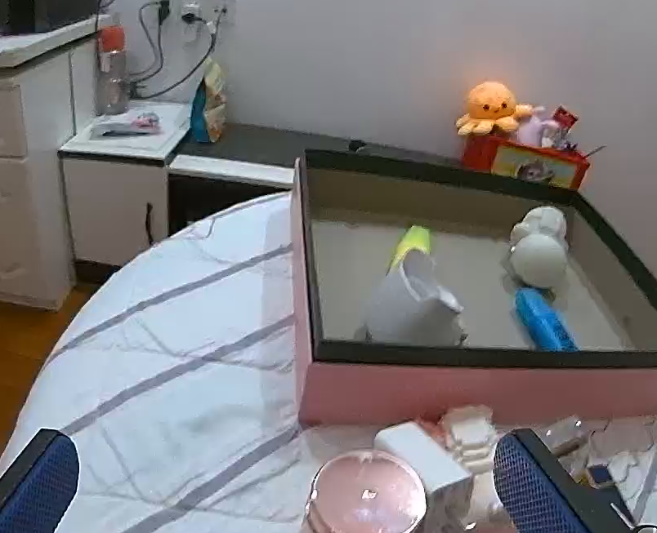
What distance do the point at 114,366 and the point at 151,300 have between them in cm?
6.2

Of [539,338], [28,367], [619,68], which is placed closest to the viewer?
[539,338]

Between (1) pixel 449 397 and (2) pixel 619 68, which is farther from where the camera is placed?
(2) pixel 619 68

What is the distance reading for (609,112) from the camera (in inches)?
54.89

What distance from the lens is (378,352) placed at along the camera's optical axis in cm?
23.6

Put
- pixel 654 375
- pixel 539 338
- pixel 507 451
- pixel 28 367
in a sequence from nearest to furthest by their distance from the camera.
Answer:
pixel 507 451 < pixel 654 375 < pixel 539 338 < pixel 28 367

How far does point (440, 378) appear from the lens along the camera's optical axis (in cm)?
24.9

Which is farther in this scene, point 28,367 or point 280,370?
point 28,367

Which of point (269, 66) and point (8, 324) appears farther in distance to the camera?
point (269, 66)

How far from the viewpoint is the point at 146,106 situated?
1375 millimetres

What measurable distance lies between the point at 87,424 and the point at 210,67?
4.053ft

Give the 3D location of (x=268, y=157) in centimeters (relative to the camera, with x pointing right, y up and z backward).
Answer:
(-15.5, 28.9, -130.0)

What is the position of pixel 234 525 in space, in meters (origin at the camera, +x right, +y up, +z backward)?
(-0.040, -0.116, -0.201)

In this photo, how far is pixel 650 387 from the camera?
0.278 metres

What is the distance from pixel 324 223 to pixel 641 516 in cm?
32.9

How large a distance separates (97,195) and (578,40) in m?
1.452

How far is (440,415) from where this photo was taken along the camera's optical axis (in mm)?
266

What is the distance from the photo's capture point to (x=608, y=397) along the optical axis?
0.277 m

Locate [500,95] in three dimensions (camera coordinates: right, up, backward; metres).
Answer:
(0.469, 0.459, -1.251)

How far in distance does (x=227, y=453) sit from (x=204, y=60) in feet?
4.441

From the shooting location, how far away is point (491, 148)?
1.282 meters

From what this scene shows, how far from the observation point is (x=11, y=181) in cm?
101.8

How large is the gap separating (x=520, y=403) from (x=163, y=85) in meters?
1.424
